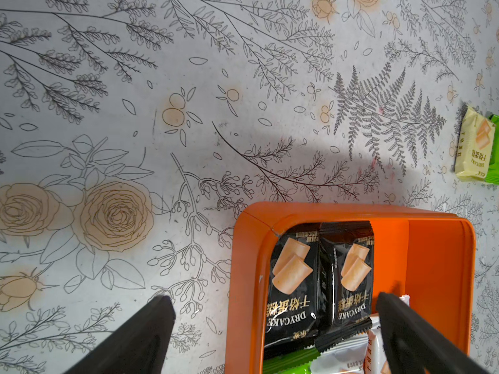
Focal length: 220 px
Query: Does steering the gripper right carry it away from the orange plastic storage box near column 424, row 250? Write 1 for yes and 0 for no.
Result: 0
Query: which direction does the orange plastic storage box near column 424, row 250 need to be dragged to reach the green packet near column 293, row 362, right or left?
Result: left
Query: To get the green packet near column 293, row 362 over to the pale yellow packet near column 470, row 164, would it have to move closer to the camera or farther from the camera?
Result: farther
Query: Is your hand currently to the right of the pale yellow packet near column 470, row 164? Write 1 for yes and 0 for no.
Result: 0
Query: Which way, closer to the camera or farther from it, must the orange plastic storage box near column 424, row 250 be carried to arrive at the green packet near column 293, row 362?
Result: closer
Query: Starting at the orange plastic storage box near column 424, row 250 in the picture, would you move down or up to reach the pale yellow packet near column 470, row 164?
Result: up
